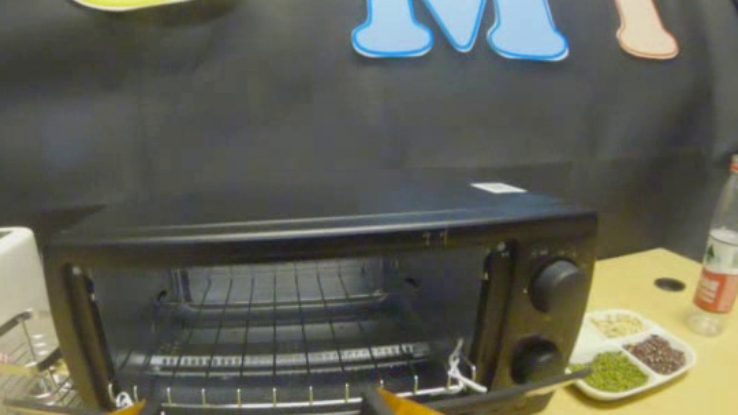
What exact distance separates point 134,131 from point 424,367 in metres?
0.45

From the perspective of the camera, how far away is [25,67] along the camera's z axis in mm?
419

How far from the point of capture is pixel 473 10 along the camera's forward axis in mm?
576

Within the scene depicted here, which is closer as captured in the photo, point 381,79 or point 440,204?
point 440,204

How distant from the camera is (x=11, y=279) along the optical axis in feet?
0.98

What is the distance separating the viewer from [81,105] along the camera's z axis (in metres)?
0.45

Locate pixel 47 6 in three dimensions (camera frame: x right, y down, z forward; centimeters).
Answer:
(-41.1, -32.4, 41.3)

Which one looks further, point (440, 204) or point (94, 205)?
point (94, 205)

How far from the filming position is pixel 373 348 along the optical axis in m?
0.38

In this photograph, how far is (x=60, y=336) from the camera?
22.2cm

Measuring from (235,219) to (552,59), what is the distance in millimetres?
593

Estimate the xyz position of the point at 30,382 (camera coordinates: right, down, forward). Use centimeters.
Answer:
(-24.4, 15.7, 23.1)

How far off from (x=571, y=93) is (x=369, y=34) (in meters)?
0.34

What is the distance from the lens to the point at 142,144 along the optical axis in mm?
487

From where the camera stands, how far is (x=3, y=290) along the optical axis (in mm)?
280

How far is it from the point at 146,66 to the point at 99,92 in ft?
0.24

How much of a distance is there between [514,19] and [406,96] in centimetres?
24.3

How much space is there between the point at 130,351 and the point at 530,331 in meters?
0.30

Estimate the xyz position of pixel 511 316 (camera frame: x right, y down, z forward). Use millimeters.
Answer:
(96, 77, 268)

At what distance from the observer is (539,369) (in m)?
0.27
